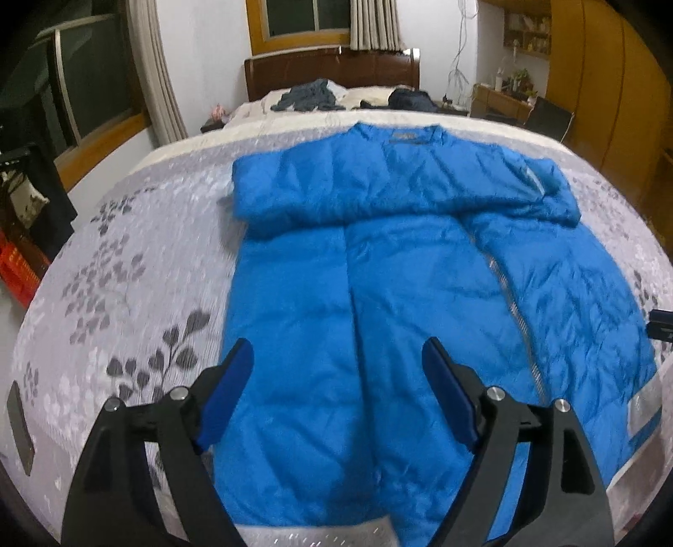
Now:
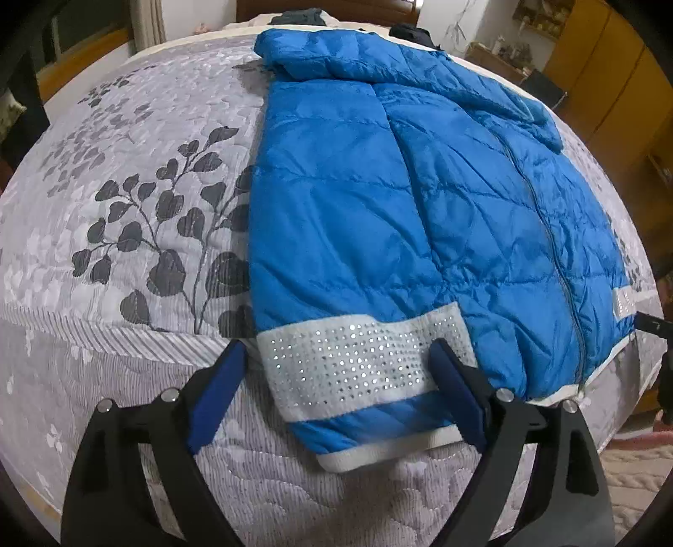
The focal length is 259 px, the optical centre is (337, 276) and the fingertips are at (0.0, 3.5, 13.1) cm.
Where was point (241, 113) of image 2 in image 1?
[214, 290]
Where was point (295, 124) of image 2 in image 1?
[252, 326]
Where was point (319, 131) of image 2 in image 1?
[272, 338]
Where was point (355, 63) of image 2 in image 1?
[321, 204]
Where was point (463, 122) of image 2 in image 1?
[448, 262]
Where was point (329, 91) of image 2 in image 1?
[293, 255]
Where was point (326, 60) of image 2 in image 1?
[287, 212]
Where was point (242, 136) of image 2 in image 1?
[212, 326]
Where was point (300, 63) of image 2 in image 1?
[262, 219]
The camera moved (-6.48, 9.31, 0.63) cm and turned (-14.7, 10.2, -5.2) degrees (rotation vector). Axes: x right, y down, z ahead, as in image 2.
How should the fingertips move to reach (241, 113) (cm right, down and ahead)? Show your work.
Same point in image 1: (214, 290)
Lens distortion: too large to triangulate
Estimated depth ≈ 18.9 cm
Right of the camera ≈ -8.8 cm
Down from the camera ≈ -14.7 cm
Offset = (right, down, depth) - fingertips = (-8.8, -14.7, 18.9) - (0.0, 3.5, 13.1) = (-8.8, -18.2, 5.8) cm
If I closed now, would that point be between the fingertips? no
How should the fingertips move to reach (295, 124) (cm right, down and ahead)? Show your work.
Same point in image 1: (252, 326)
Lens distortion: too large to triangulate
Estimated depth ≈ 15.7 cm
Right of the camera ≈ -3.0 cm
Down from the camera ≈ -10.6 cm
Offset = (right, down, depth) - fingertips = (-3.0, -10.6, 15.7) - (0.0, 3.5, 13.1) = (-3.0, -14.1, 2.6) cm
If I closed now, would that point be between the fingertips? no
